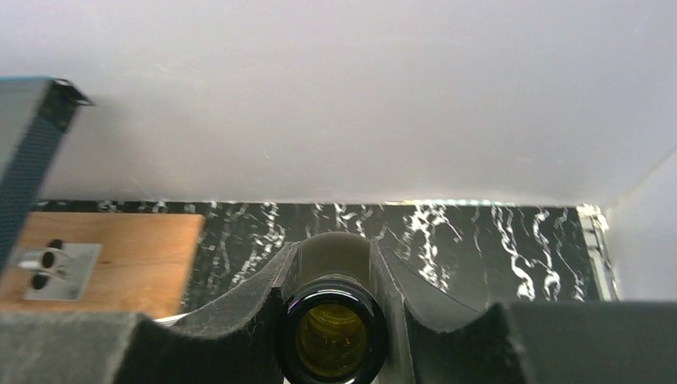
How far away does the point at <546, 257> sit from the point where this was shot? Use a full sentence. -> The point at <546, 257> appears at a camera distance of 559 millimeters.
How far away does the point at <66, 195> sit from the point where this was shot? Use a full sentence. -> The point at <66, 195> appears at a camera distance of 714 millimeters.
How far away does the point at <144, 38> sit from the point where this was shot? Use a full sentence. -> The point at <144, 38> appears at a camera distance of 405 millimeters.
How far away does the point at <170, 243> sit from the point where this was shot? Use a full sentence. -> The point at <170, 243> appears at a camera distance of 637 millimeters.
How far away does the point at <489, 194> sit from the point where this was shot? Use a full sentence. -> The point at <489, 194> appears at a camera distance of 608 millimeters.
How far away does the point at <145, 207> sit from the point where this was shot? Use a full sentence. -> The point at <145, 207> appears at a camera distance of 694 millimeters.
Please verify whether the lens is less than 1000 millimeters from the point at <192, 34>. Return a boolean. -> True
